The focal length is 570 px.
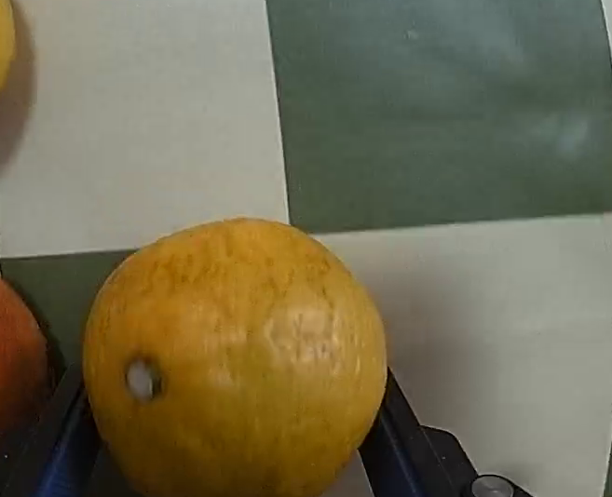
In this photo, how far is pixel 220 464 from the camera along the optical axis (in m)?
0.082

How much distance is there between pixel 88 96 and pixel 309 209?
0.200 feet

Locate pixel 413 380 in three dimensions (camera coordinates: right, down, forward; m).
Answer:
(0.025, 0.030, 0.129)

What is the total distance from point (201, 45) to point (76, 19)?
1.37 inches

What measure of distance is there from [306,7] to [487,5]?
4.1 centimetres

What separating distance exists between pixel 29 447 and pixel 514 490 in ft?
0.253

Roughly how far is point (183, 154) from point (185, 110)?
1.0 cm

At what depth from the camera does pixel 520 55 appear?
117 mm

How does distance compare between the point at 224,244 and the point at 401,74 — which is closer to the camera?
the point at 224,244

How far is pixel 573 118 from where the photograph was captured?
11.7 cm

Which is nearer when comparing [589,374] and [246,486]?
[246,486]

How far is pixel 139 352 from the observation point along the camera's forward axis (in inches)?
3.25

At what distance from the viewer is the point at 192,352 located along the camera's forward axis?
0.081 m

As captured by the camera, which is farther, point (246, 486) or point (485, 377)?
point (485, 377)

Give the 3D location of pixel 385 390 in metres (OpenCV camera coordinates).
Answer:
(0.016, 0.027, 0.107)

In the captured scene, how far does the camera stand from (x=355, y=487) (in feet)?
0.444

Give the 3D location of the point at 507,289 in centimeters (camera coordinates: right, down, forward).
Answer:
(4.6, 0.9, 12.4)

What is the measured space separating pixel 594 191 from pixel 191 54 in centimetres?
9.8

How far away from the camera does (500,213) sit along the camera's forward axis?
0.401 ft

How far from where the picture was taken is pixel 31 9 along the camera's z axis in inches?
5.08

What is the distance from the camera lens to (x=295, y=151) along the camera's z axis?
0.126 m
